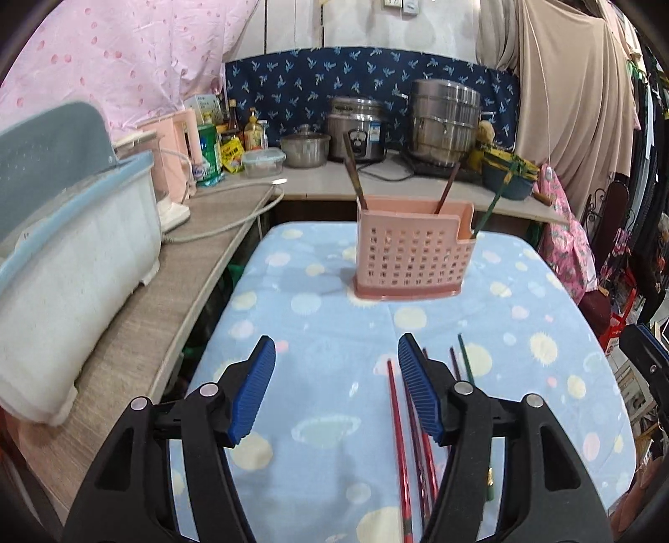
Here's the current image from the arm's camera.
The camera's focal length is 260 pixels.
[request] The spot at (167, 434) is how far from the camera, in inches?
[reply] 2.3
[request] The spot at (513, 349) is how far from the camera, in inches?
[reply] 11.9
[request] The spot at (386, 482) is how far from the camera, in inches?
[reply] 7.3
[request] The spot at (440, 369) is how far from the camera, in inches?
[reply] 3.4
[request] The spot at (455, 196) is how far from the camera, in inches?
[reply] 27.6
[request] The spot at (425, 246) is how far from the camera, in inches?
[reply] 13.4
